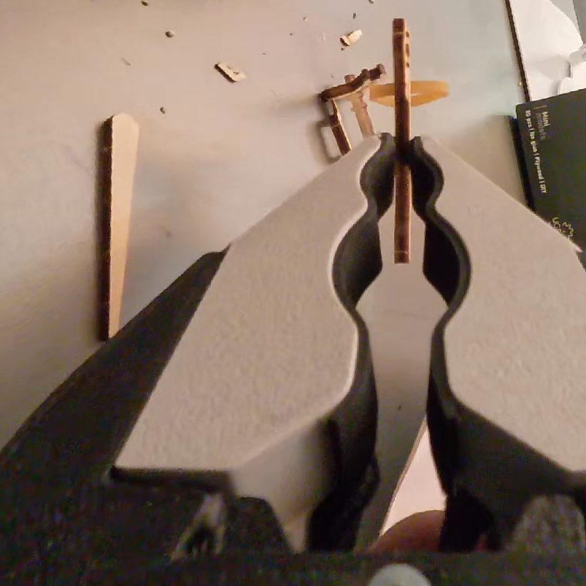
The z-distance from the camera to the point at 514,210 is 9.9 cm.
The camera sees the point at 347,227 at a depth of 9.9 cm.
From where the picture was taken, the point at 236,21 is about 17.9 cm away.
The depth of the point at 534,199 is 31.2 cm.
The 3D distance between the point at 514,210 and the point at 310,205 comes to 3.7 cm.
Checking the point at 230,189 against the point at 310,205, the farther from the camera turns out to be the point at 230,189.
Seen from the camera, the point at 209,6 lies at a depth of 17.3 cm.
